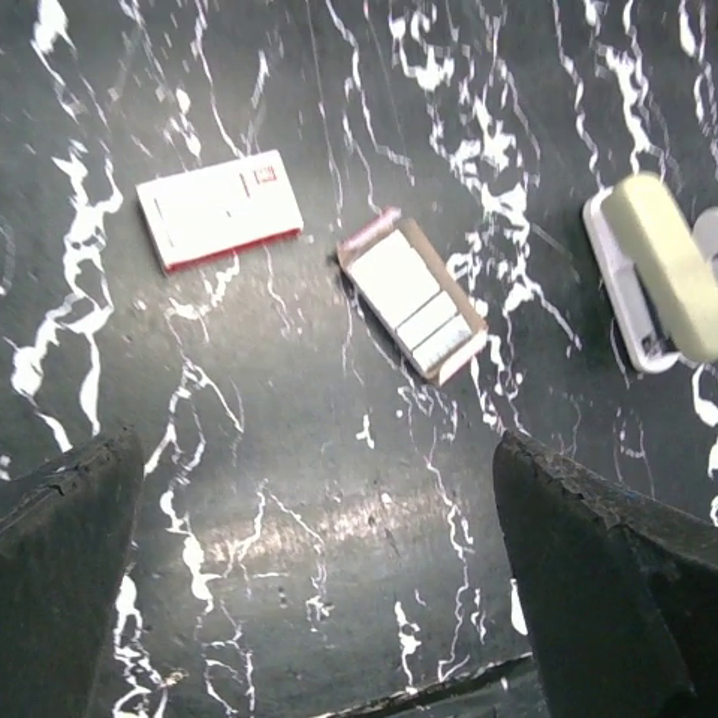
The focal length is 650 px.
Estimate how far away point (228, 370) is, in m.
0.309
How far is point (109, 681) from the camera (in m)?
0.285
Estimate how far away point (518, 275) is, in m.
0.355
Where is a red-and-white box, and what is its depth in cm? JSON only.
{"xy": [220, 208], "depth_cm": 29.7}
